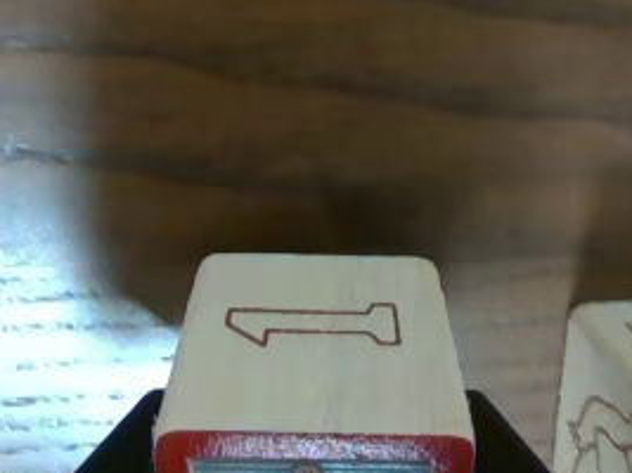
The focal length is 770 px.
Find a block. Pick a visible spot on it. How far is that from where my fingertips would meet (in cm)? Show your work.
Where the fingertips would meet: at (298, 431), depth: about 9.5 cm
Block: at (313, 431), depth: about 6.8 cm
Forward = object depth - fingertip depth = 6.8 - 9.5 = -2.7 cm
Right of the fingertips: about 0.2 cm
Down from the fingertips: about -1.0 cm
Total distance = sqrt(forward^2 + right^2 + down^2) = sqrt((-2.7)^2 + 0.2^2 + (-1.0)^2) = 2.9 cm
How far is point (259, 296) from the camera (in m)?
0.086
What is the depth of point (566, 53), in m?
0.105
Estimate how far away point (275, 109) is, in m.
0.103
